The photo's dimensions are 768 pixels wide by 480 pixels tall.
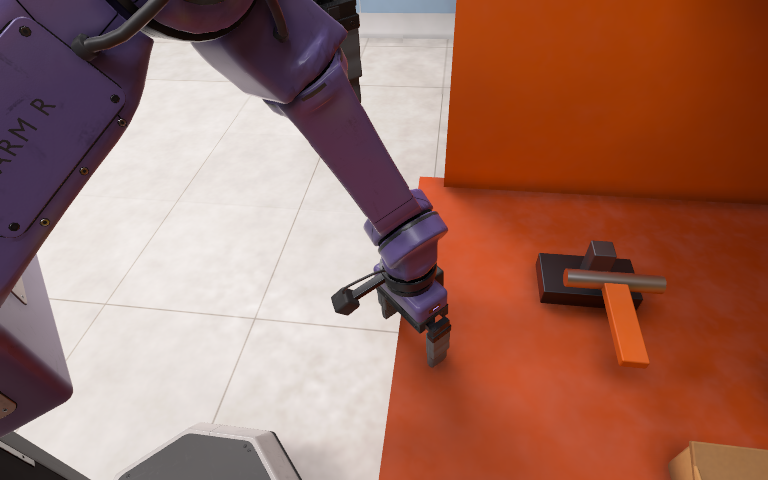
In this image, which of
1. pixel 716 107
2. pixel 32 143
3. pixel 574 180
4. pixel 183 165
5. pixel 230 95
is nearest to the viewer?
pixel 32 143

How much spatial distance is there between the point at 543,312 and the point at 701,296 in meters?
0.246

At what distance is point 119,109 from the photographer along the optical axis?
0.225 meters

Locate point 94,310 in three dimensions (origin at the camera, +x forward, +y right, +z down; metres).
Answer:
(1.694, -1.093, 0.266)

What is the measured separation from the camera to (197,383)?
1467mm

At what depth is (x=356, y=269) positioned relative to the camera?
5.849 ft

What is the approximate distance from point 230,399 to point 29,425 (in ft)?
2.025

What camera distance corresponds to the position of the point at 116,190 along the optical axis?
86.81 inches

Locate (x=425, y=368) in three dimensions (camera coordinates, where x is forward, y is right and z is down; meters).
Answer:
(0.621, 0.058, 0.178)

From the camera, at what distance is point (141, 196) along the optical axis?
216.4 centimetres

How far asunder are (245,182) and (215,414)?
3.841 feet

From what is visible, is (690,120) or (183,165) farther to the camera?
(183,165)

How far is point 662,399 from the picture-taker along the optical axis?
57.7 centimetres

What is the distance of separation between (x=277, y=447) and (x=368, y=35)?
10.040ft

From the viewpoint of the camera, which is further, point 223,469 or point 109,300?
point 109,300

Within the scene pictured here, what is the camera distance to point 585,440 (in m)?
0.546

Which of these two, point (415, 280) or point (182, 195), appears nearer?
point (415, 280)

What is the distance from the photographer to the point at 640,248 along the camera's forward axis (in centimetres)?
76.0

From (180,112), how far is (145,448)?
6.679 ft

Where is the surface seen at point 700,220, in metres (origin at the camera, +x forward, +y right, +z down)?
(0.800, 0.565, -0.035)

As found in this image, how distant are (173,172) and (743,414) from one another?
7.787ft

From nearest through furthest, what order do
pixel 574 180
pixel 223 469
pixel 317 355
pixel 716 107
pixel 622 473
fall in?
pixel 622 473 → pixel 716 107 → pixel 574 180 → pixel 223 469 → pixel 317 355

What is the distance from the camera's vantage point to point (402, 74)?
2949 millimetres
